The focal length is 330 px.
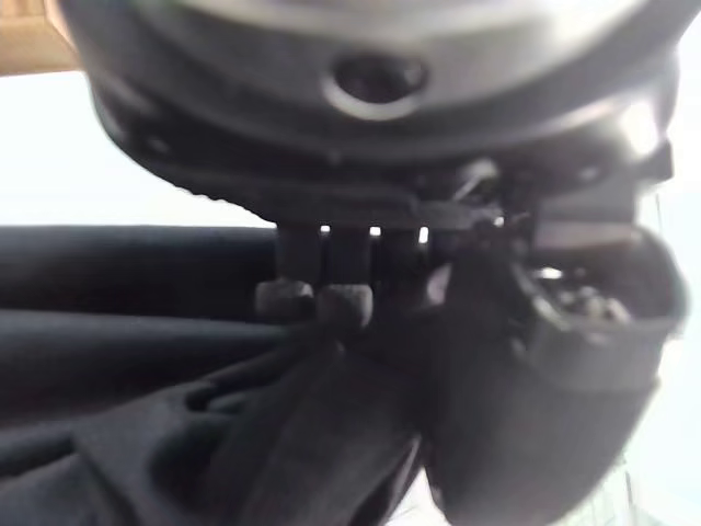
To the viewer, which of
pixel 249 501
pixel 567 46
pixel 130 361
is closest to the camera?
pixel 567 46

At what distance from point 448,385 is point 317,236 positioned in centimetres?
5.3

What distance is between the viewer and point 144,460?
0.220 ft

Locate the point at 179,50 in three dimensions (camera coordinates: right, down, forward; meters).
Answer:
(-0.024, -0.030, 0.043)

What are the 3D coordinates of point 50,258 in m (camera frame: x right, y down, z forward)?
(-0.109, -0.008, 0.112)

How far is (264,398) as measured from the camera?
7.3 centimetres

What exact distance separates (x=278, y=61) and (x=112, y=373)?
10.1cm

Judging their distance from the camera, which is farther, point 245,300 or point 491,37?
point 245,300

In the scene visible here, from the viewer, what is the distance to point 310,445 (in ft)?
0.216

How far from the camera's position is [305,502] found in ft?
0.209

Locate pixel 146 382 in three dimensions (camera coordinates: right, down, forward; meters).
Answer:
(-0.066, 0.031, 0.098)

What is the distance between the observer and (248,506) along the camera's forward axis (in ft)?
0.200

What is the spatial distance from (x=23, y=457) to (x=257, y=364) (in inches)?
2.11

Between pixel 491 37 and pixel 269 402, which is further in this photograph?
pixel 269 402

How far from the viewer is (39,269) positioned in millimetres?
110

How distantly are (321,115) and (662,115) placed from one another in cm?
4.8

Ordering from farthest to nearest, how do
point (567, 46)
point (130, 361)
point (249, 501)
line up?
point (130, 361) → point (249, 501) → point (567, 46)

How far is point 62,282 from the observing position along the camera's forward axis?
0.111m

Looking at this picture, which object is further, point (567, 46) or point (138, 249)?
point (138, 249)

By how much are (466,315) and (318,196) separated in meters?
0.038

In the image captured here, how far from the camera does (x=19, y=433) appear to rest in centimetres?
7.7

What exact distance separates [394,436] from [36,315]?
115mm

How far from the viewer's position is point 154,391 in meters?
0.093
